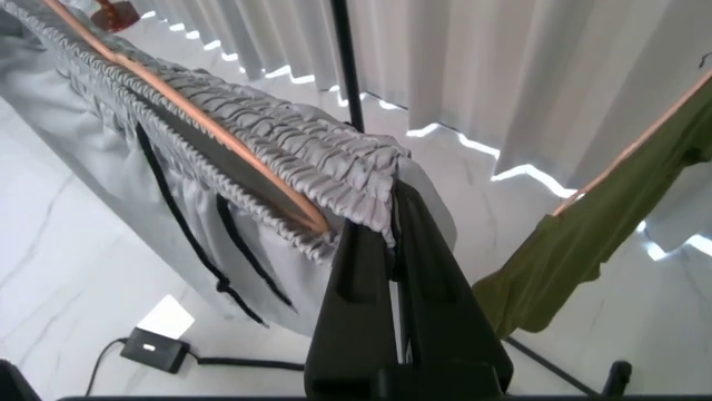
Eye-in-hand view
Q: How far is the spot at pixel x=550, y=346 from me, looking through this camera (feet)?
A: 3.6
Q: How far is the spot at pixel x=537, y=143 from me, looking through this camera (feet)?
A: 4.3
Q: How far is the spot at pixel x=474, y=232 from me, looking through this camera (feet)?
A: 4.3
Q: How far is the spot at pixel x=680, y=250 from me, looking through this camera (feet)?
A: 3.8
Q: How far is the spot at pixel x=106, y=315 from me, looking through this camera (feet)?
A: 4.6
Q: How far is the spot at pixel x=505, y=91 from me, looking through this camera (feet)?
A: 4.1
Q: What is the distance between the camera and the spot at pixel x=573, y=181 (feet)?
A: 4.3
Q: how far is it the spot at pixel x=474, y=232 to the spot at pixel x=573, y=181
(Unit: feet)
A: 1.3
